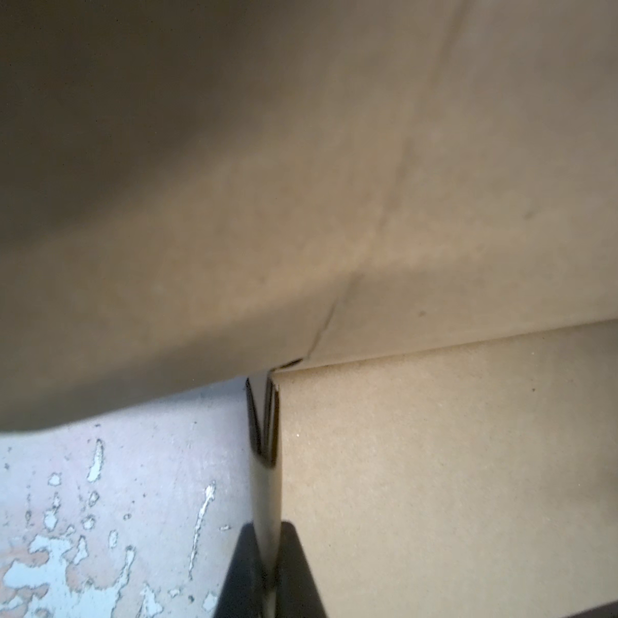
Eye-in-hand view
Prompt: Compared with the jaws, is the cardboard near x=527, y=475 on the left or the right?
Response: right

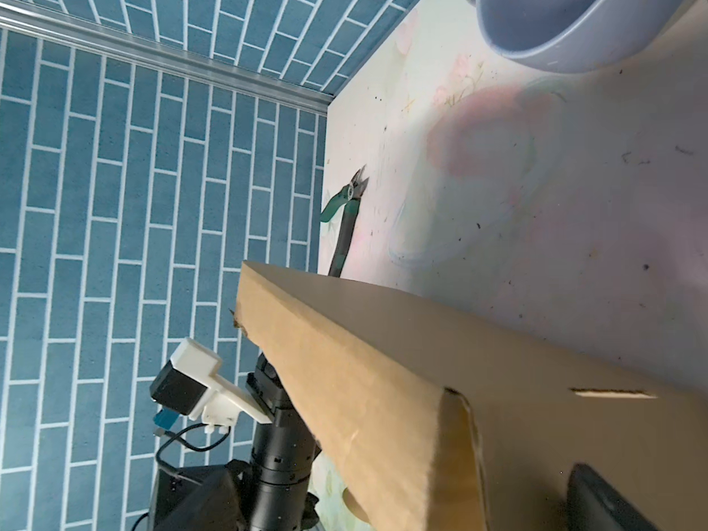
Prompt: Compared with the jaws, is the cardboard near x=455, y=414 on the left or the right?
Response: right

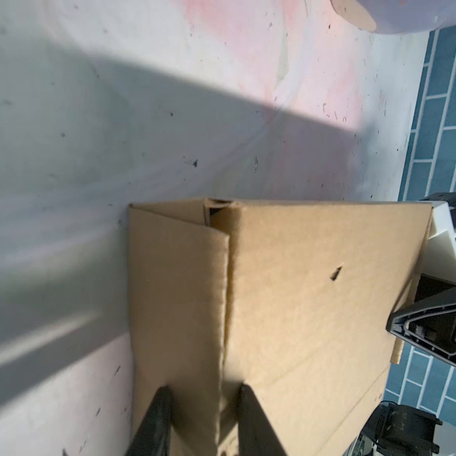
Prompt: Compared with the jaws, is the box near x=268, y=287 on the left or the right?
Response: right

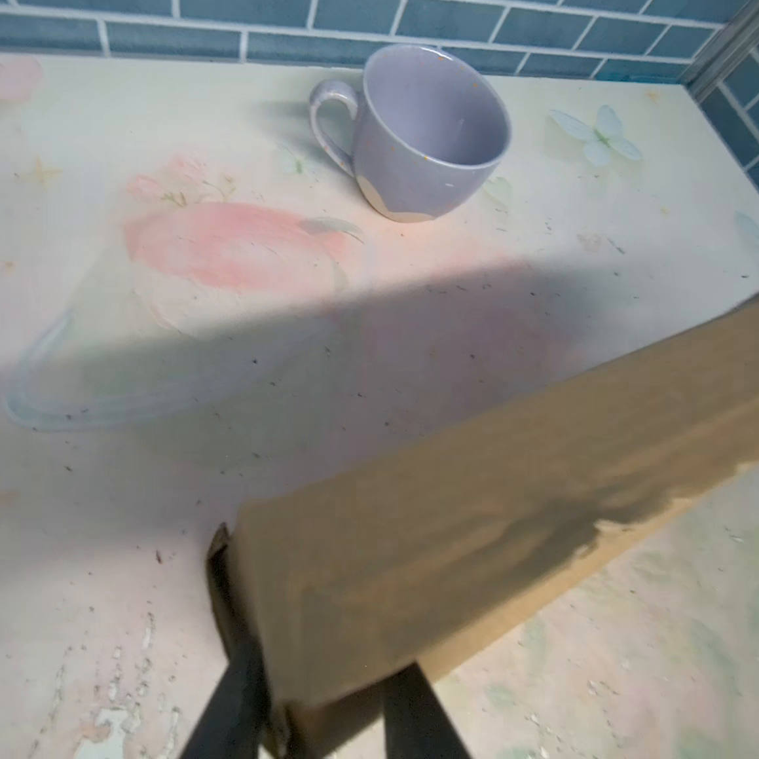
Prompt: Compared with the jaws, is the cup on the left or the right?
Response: right

